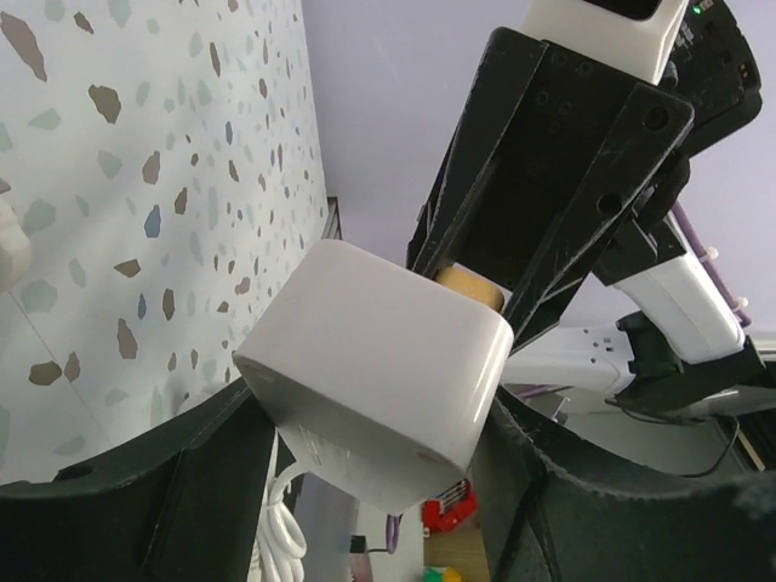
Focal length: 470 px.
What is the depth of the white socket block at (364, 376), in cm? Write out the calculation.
Physical size ≈ 4.7 cm
Opposite edges: (254, 327), (482, 430)
Size in the image = √((482 - 254)² + (430 - 327)²) = 250 px
Distance from the camera = focal length × physical size / size in the image = 470 × 4.7 / 250 = 8.8 cm
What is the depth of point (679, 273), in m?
0.349
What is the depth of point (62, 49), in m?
0.170
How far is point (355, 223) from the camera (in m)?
0.754
